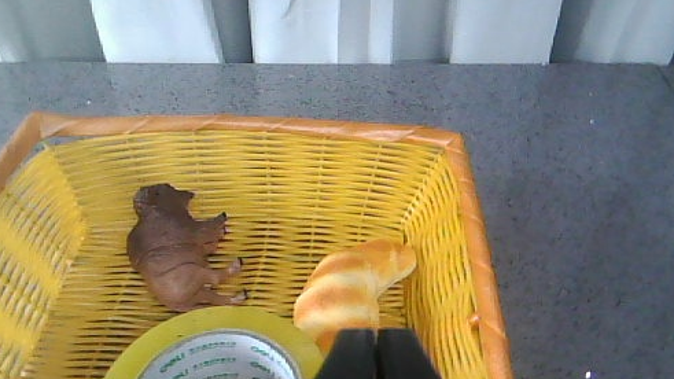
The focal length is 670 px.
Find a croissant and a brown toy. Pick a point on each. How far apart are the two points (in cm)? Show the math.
Croissant: at (341, 294), depth ≈ 38.1 cm
Brown toy: at (169, 243), depth ≈ 41.1 cm
Difference across the image ≈ 10.9 cm
Depth difference = 41.1 − 38.1 = 3.0 cm
Straight-line distance = √(difference across the image² + depth difference²) = √(10.9² + 3.0²) = 11.3 cm
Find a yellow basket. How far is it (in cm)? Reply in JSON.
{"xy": [44, 298], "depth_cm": 39.9}
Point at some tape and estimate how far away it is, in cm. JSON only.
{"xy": [206, 346], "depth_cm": 35.2}
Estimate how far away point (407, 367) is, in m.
0.097
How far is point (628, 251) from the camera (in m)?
0.485
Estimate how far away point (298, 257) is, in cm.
45.1
